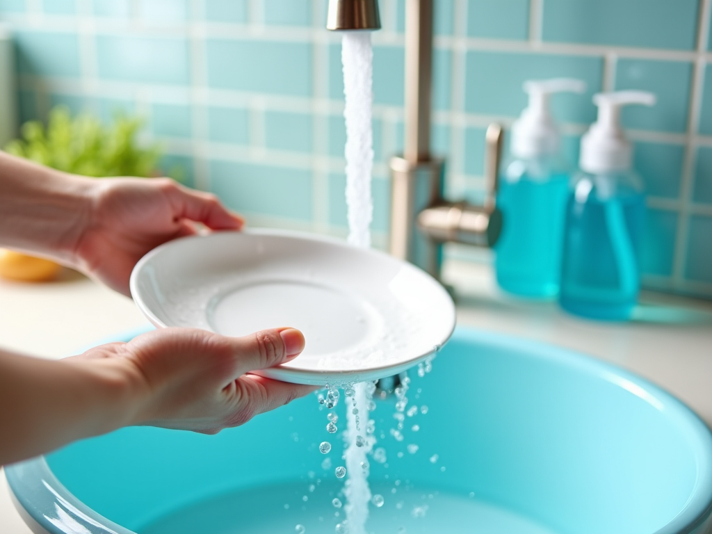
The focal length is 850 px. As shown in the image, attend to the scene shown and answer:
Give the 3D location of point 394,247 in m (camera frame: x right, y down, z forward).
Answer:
(0.04, -0.02, 0.87)

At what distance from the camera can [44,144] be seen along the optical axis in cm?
104

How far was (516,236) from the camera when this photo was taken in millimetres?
892

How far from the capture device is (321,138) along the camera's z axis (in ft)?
3.39

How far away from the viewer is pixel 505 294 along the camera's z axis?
92 centimetres

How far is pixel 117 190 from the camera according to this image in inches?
29.6

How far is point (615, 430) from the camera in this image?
0.72 metres

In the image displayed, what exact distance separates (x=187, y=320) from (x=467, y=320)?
32 centimetres

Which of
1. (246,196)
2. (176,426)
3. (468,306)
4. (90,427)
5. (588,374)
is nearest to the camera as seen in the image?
(90,427)

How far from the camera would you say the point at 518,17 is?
877mm

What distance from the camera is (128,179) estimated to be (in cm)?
77

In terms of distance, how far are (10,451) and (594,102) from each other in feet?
2.17

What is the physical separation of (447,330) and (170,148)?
25.0 inches

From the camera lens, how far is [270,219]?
1095 mm

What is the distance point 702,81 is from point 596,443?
36 cm

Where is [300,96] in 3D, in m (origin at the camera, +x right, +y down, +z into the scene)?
(-0.07, -0.21, 1.03)

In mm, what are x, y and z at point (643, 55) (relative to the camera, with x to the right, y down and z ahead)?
(280, -206, 832)

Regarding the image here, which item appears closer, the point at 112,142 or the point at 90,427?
the point at 90,427

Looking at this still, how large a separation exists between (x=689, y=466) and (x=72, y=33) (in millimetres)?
934

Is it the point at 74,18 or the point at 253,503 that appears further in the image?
the point at 74,18

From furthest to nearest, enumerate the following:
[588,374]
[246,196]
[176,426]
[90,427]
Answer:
[246,196], [588,374], [176,426], [90,427]

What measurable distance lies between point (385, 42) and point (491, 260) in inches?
10.8
